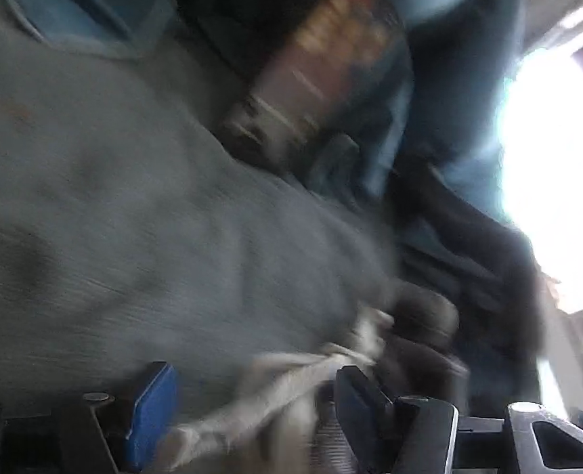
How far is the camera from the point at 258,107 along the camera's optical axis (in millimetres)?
383

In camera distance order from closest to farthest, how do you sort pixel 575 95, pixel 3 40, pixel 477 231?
pixel 3 40, pixel 477 231, pixel 575 95

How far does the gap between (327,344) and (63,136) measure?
0.206 meters

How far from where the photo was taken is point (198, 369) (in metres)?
0.215

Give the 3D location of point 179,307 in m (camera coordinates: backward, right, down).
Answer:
(-0.227, -0.051, 0.032)

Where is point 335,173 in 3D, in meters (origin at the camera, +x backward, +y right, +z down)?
(-0.479, 0.042, -0.060)

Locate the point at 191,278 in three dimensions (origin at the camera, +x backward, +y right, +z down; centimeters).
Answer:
(-24.7, -4.9, 2.0)

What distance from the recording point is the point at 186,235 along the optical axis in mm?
261

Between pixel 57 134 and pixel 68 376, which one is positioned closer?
pixel 68 376

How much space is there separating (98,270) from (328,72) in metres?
0.271

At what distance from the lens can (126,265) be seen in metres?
0.209

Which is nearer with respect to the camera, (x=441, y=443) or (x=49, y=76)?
(x=441, y=443)

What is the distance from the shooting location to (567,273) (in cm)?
237.4

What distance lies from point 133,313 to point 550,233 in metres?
2.588

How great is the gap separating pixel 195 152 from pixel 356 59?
17.1 cm

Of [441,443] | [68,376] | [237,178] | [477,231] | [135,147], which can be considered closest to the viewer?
[441,443]

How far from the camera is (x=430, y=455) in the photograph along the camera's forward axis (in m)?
0.080

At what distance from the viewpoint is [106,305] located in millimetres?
187

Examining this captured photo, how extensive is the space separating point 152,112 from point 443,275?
1.264 ft

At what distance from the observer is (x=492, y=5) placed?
0.546 metres

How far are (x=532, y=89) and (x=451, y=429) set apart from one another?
8.254 ft

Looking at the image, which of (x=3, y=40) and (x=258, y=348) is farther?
(x=258, y=348)

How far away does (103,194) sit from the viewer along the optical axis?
0.723 feet
